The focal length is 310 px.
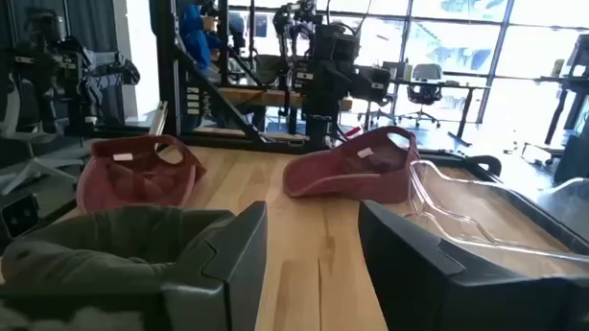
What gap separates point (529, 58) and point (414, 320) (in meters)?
4.243

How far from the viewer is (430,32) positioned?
11.123 ft

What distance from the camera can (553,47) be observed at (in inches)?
128.09

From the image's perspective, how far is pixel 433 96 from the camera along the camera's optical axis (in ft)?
9.843

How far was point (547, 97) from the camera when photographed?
10.428 ft

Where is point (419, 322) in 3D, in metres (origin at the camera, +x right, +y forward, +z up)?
(0.028, 0.069, -0.035)

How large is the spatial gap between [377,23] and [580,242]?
3.414 metres

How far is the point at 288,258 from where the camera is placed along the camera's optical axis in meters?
0.380

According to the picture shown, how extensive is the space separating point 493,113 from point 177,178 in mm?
3910

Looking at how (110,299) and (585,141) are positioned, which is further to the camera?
(585,141)

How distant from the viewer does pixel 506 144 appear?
317.1 cm

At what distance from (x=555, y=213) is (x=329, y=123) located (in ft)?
1.499

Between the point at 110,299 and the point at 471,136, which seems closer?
the point at 110,299

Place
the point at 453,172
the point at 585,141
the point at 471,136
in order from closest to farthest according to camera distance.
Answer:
1. the point at 453,172
2. the point at 585,141
3. the point at 471,136

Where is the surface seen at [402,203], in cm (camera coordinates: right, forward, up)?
(18.8, 54.5, -6.7)

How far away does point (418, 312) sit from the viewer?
7.0cm

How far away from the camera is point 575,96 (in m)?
2.922

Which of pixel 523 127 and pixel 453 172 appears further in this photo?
pixel 523 127

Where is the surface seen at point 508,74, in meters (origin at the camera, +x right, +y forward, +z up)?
(2.330, 3.394, 0.990)

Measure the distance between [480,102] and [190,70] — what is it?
11.967ft

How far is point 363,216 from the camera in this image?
4.03 inches

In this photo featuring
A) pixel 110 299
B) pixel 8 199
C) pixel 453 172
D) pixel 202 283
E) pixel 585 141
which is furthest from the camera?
pixel 585 141

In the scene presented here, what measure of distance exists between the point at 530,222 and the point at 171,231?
549mm
